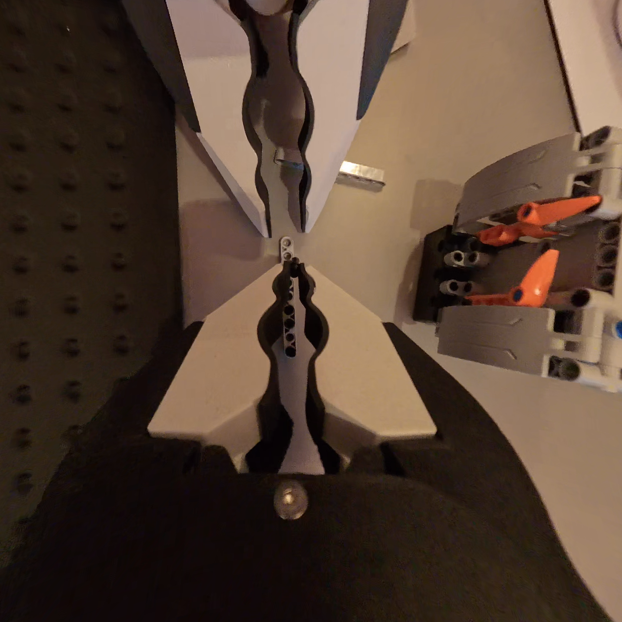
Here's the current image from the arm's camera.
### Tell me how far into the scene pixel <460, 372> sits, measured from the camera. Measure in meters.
0.20 meters from the camera.

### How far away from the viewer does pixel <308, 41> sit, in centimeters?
About 10 centimeters from the camera.

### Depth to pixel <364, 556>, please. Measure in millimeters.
It's roughly 46 millimeters from the lens.

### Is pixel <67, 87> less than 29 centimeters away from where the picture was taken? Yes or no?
yes

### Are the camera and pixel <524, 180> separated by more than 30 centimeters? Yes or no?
no

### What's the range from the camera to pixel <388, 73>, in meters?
Maybe 0.19 meters.

